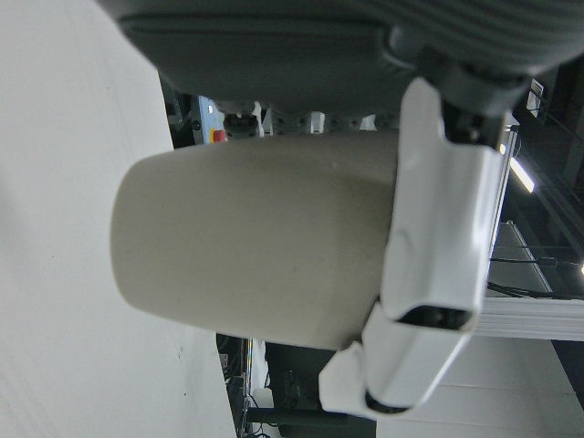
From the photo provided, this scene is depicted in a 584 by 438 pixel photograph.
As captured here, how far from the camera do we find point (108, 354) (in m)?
0.48

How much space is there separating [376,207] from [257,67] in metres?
0.05

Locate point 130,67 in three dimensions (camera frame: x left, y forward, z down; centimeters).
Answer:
(20.0, 51.9, -18.4)

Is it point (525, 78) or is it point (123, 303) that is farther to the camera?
point (123, 303)

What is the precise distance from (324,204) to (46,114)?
1.211ft

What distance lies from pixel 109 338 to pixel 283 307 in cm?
44.3

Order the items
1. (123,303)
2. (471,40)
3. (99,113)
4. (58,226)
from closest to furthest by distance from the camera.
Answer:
(471,40)
(58,226)
(99,113)
(123,303)

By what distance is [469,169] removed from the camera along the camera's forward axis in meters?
0.07

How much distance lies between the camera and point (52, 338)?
1.295 feet

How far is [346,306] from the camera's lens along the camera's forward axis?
110mm

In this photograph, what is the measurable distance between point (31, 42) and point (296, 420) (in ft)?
3.66

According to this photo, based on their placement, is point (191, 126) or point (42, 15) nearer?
point (42, 15)

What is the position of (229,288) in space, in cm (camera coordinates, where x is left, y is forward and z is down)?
(1.8, 11.7, 2.0)

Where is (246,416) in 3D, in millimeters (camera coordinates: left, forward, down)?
(128, 1150, 544)

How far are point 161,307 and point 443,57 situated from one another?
10.5 cm

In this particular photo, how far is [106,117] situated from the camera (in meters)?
0.47

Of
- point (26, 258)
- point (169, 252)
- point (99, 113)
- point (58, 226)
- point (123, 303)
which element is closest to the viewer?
point (169, 252)

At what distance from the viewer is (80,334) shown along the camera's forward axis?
0.43 meters

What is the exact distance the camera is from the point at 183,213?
121 millimetres

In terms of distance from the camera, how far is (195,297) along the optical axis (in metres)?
0.12

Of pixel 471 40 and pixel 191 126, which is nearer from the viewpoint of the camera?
pixel 471 40

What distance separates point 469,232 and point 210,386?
32.78 inches

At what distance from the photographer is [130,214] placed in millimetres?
128
